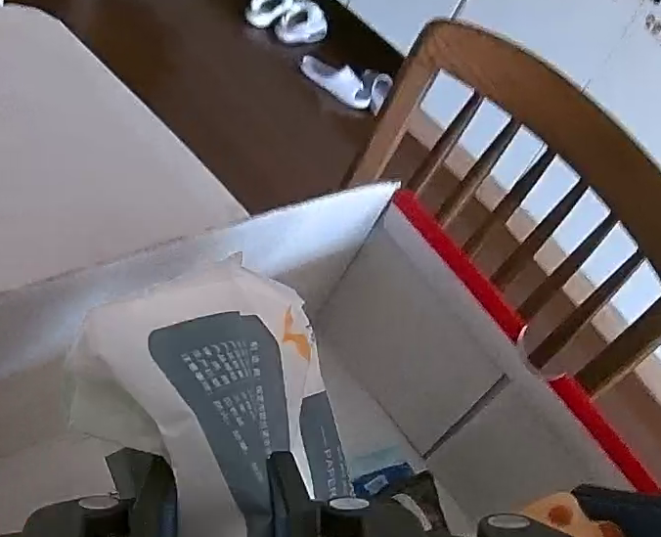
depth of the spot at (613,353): 0.8 m
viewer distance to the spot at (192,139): 1.8 m
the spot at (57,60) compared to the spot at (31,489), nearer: The spot at (31,489)
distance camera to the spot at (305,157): 1.9 m
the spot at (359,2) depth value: 2.1 m
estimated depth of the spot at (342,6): 2.4 m
